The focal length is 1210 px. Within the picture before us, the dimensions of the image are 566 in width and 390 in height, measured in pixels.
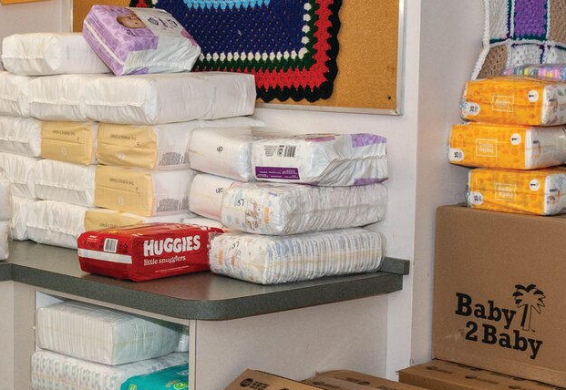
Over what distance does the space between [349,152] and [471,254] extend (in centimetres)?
39

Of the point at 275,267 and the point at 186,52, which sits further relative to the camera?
the point at 186,52

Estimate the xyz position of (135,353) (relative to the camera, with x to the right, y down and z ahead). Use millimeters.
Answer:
(-352, 378, 2878)

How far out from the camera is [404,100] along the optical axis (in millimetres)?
3028

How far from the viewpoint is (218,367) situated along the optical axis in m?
2.67

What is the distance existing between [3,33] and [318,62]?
45.2 inches

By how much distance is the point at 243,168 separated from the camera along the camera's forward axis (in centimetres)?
297

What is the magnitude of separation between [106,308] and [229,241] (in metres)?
0.42

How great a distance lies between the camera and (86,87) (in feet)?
10.4

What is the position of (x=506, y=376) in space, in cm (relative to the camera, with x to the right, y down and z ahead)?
(52, 43, 295)

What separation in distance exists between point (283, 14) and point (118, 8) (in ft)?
1.47

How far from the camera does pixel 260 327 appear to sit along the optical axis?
276 cm

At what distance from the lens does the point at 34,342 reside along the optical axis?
9.98 ft

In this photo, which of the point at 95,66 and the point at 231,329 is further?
the point at 95,66

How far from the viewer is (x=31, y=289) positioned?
302 cm

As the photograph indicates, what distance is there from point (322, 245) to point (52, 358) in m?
0.72

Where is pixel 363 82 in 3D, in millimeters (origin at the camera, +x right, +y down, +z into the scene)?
(200, -285, 3097)

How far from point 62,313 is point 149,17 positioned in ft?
2.89

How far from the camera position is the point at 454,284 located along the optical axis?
3056 mm

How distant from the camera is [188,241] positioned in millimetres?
2870

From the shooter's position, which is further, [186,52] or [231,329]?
[186,52]
